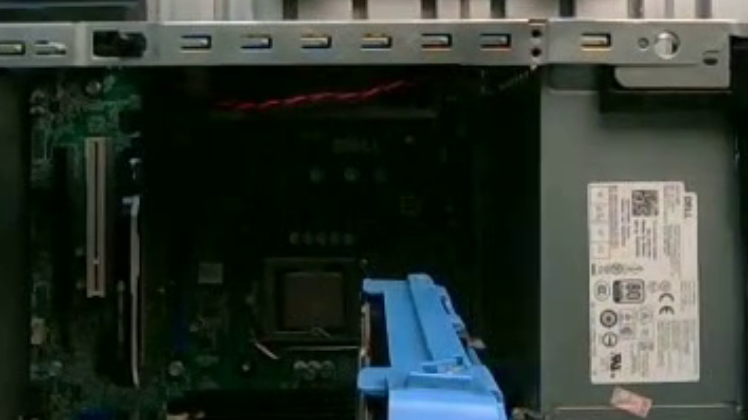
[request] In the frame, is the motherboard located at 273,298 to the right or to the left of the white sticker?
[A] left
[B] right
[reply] A
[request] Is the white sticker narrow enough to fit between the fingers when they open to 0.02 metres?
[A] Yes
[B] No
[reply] B
